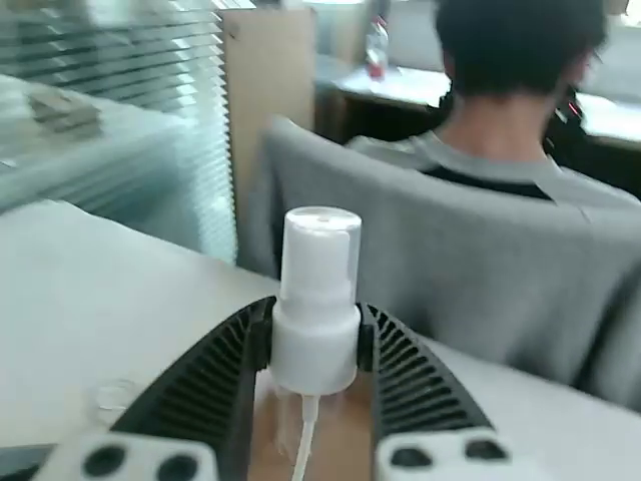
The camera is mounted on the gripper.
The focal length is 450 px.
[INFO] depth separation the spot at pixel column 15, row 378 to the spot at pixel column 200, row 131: 64.1 centimetres
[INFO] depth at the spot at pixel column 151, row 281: 60.4 centimetres
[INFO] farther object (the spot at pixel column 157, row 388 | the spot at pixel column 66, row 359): the spot at pixel column 66, row 359
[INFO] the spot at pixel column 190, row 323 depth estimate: 54.1 centimetres
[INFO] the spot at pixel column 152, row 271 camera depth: 62.1 centimetres
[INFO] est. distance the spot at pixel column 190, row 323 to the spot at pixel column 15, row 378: 17.9 centimetres
